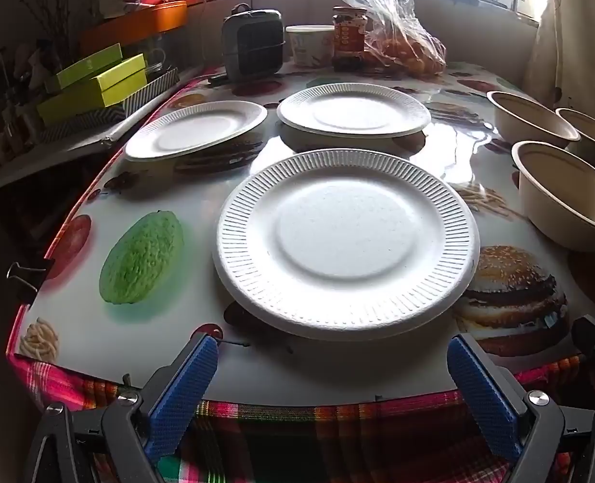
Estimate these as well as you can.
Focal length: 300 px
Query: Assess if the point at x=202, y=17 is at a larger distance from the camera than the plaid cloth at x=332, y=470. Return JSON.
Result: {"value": true}
